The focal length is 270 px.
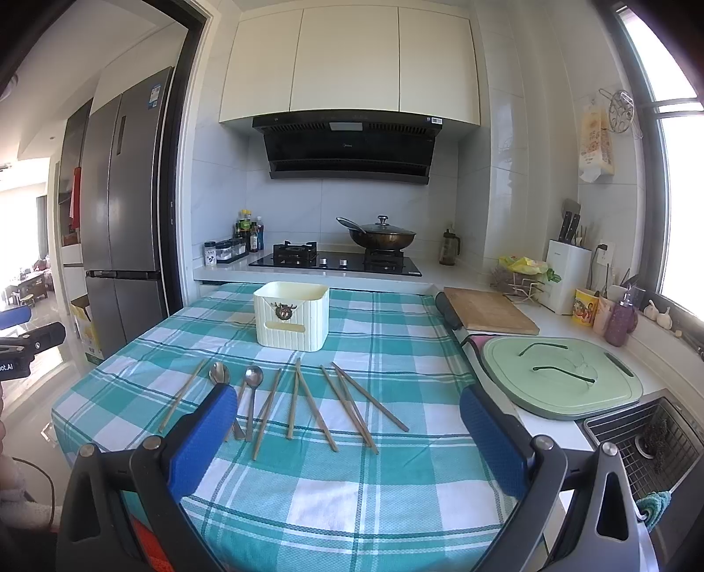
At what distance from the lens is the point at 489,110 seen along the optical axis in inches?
32.05

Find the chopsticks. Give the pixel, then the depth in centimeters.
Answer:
[314,407], 42.9 centimeters

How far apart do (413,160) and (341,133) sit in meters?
0.396

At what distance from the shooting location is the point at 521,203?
92.8 centimetres

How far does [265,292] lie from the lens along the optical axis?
65.2 cm

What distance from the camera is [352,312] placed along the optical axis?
850 millimetres

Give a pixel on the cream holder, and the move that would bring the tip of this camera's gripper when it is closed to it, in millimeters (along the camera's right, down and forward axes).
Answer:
[292, 317], offset (-121, -8, 453)

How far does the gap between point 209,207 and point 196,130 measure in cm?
39.6

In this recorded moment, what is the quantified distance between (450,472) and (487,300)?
60.6cm

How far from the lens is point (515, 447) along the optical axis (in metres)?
0.066

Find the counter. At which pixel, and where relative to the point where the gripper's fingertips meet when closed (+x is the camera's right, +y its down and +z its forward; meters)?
(396, 497), offset (0.059, 0.202, 0.140)

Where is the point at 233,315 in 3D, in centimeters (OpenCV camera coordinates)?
(-34.7, 3.4, 77.4)

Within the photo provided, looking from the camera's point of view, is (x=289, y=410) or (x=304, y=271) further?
(x=304, y=271)

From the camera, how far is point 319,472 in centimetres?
30.6

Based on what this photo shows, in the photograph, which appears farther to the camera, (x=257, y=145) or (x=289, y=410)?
(x=257, y=145)

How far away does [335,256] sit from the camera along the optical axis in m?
1.384

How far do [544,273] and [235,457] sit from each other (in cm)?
104.8

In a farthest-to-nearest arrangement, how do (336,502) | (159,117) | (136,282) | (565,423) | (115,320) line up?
1. (115,320)
2. (136,282)
3. (159,117)
4. (565,423)
5. (336,502)

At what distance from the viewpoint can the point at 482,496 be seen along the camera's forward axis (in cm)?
24.9

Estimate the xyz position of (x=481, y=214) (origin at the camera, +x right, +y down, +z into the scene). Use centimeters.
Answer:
(59.4, -39.9, 105.0)
